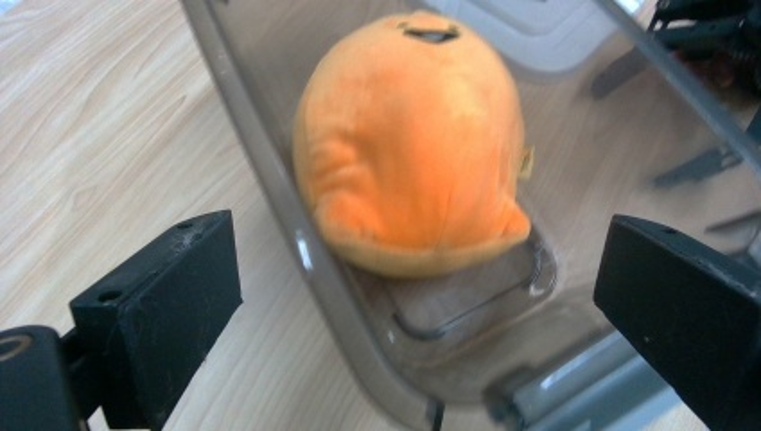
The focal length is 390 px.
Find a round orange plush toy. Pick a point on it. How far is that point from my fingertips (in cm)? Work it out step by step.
Where the fingertips would meet: pixel (413, 241), depth ≈ 11.4 cm
Round orange plush toy: pixel (408, 128), depth ≈ 16.8 cm
Forward = object depth − fingertip depth = 16.8 − 11.4 = 5.4 cm
Right of the fingertips ≈ 0.2 cm
Down from the fingertips ≈ -4.5 cm
Total distance = √(forward² + right² + down²) = √(5.4² + 0.2² + (-4.5)²) = 7.0 cm
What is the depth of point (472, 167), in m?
0.170
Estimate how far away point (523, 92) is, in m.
0.306
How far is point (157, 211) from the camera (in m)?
0.267
